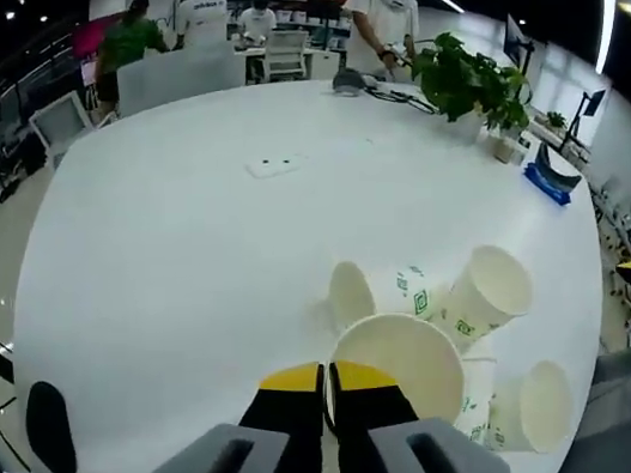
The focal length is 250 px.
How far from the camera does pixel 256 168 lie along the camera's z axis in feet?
1.258

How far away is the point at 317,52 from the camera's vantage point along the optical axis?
236.2 centimetres

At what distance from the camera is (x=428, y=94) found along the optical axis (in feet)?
2.003

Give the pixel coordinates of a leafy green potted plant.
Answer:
(472, 74)

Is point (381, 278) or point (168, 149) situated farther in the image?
point (168, 149)

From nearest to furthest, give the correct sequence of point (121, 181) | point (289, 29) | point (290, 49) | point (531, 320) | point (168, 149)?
point (531, 320) < point (121, 181) < point (168, 149) < point (290, 49) < point (289, 29)

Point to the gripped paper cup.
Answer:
[405,362]

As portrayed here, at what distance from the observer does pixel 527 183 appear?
1.664ft

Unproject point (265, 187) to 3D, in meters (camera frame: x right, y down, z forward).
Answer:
(-0.071, -0.069, 0.349)

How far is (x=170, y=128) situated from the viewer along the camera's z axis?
1.643ft

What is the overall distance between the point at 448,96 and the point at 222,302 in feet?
2.319

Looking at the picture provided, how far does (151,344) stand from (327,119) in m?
0.575

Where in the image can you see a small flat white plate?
(271, 167)

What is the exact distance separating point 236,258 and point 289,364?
0.125 meters

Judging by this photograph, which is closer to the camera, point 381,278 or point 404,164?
point 381,278

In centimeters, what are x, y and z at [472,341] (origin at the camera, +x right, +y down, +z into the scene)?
(15.1, 10.1, 19.5)

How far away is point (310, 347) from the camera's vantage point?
199mm

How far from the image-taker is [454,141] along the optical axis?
23.42 inches

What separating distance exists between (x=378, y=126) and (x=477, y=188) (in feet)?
0.935

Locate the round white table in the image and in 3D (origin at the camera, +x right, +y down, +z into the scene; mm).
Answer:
(175, 256), at (-156, 22, 251)

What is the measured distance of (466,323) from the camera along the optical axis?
174mm
